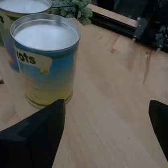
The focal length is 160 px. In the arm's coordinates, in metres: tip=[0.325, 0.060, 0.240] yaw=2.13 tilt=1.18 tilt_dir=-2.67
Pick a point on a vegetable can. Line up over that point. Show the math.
Vegetable can: at (45, 64)
Where the gripper would land: (86, 163)
Gap right in the image: about -0.058 m
Gap up in the image: about 0.060 m
Image right, in the arm's axes = (cos(yaw), sin(yaw)) = (cos(2.13), sin(2.13)) = (-0.531, 0.848)
Image up, in the arm's axes = (-sin(yaw), cos(yaw)) = (-0.848, -0.531)
Move = gap right * image right + gap up * image up = -0.058 * (-0.531, 0.848) + 0.060 * (-0.848, -0.531) = (-0.020, -0.081) m
New position = tip + move = (0.325, 0.060) + (-0.020, -0.081) = (0.305, -0.021) m
Length of the move = sqrt((-0.020)^2 + (-0.081)^2) = 0.083 m
Already lined up (within 0.02 m)? 0.083 >= 0.02, so no
